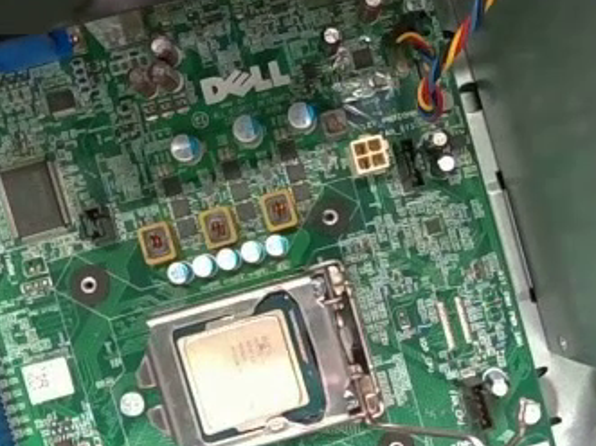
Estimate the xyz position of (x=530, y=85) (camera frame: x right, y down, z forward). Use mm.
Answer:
(62, -37, 189)

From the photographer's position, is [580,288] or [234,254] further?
[234,254]

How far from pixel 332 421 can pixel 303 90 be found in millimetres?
102

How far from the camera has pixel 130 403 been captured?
21.4 centimetres

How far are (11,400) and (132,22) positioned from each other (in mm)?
117

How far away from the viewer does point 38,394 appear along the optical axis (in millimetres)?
216

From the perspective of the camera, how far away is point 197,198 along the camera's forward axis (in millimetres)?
221

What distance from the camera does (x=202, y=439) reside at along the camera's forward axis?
0.696 ft

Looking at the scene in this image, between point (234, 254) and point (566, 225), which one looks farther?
point (234, 254)

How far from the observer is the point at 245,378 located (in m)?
0.212

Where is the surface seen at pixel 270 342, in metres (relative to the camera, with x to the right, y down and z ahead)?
(-0.008, 0.036, 0.212)

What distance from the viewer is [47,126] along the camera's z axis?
221 mm

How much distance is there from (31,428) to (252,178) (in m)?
0.100

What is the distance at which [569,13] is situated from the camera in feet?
0.516

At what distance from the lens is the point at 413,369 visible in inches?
8.62

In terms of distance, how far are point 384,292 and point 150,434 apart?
8.4cm

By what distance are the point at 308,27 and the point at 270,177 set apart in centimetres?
4.7

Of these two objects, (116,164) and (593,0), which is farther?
(116,164)

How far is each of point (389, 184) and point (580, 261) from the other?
0.063m

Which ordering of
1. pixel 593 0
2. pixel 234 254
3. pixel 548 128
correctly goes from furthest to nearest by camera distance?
pixel 234 254 → pixel 548 128 → pixel 593 0

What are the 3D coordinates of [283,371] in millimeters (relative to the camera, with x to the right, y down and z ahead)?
(-4, 45, 212)

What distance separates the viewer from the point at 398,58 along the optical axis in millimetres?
224

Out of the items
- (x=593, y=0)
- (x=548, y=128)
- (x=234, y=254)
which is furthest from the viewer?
(x=234, y=254)
